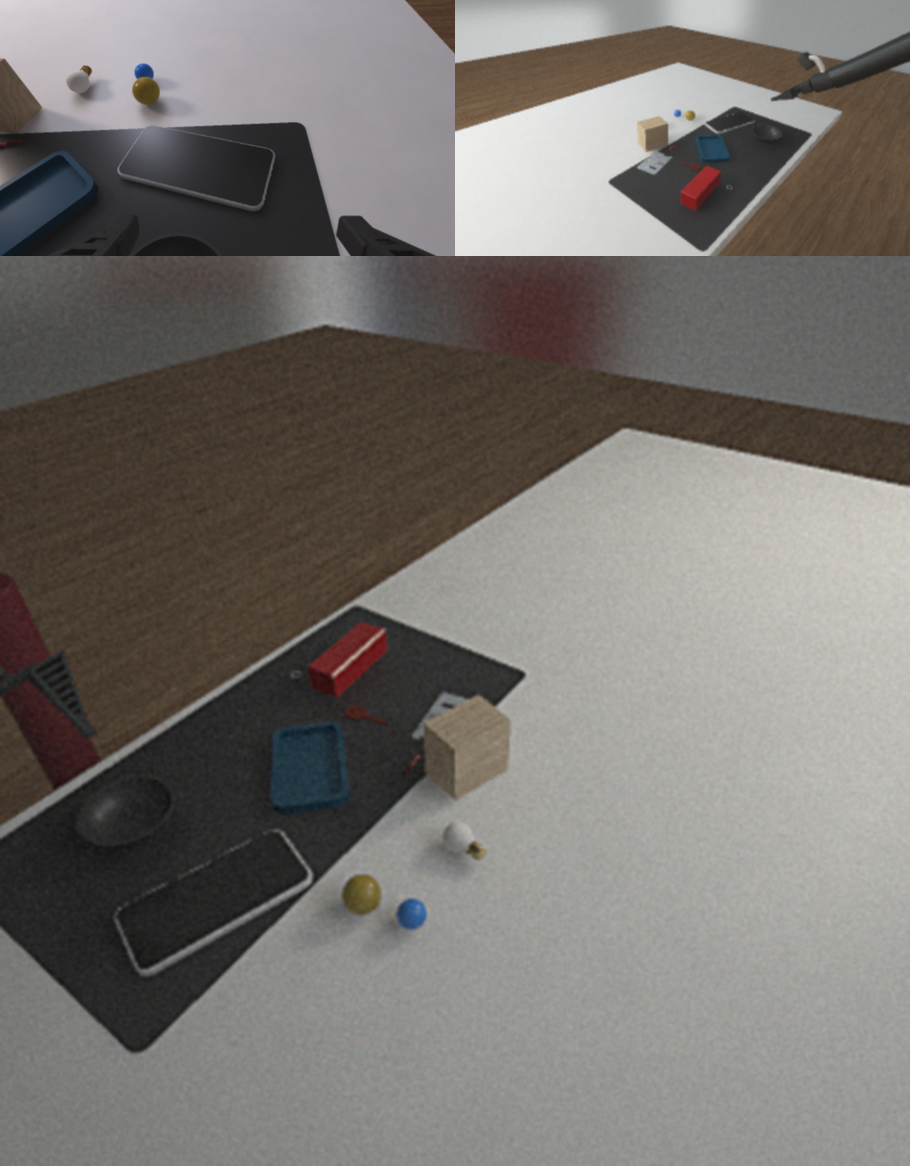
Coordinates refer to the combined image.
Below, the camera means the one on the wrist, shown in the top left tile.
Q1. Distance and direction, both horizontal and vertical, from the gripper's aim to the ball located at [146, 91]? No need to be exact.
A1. The move is 10 centimeters to the left and 4 centimeters up.

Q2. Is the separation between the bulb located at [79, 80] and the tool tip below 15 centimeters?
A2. No.

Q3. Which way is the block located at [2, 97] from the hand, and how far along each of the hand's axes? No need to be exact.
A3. Move the gripper 26 centimeters to the left, 3 centimeters up and 22 centimeters forward.

